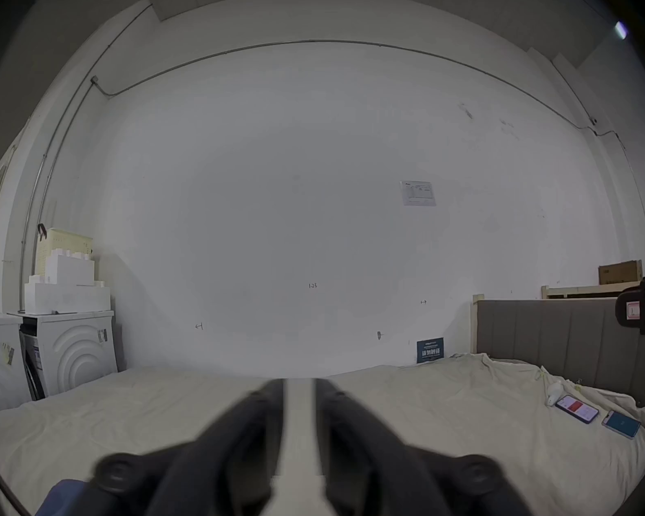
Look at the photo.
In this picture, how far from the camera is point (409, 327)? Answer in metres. Around 1.175 m
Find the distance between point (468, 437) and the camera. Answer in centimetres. Around 39.4 cm
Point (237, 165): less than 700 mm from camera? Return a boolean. False
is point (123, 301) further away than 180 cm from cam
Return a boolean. False
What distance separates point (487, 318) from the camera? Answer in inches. Around 39.7 in
